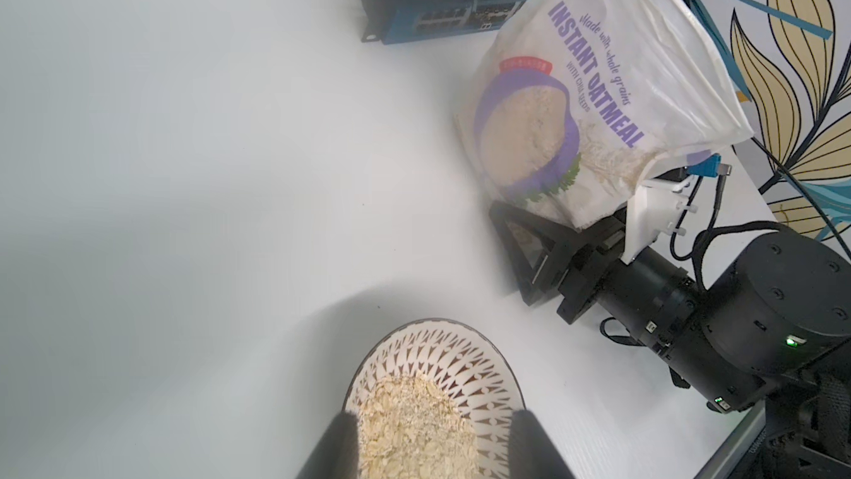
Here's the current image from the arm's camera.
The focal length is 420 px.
Camera view: the bag seen at 603,90 left or right of the gripper? Tell me briefly.
Answer: Right, judging by the image.
in the cam frame, jaws up or down toward the bag seen at 603,90
Tell me briefly.
Answer: Up from the camera's view.
From the tips of the fingers, how far is it to the small round white lattice-patterned bowl seen at 434,348? Tell me briefly.
Answer: I'd put it at 18.4 cm.
Find the depth of the bag seen at 603,90. Tell me briefly.
Answer: 26.3 cm from the camera.
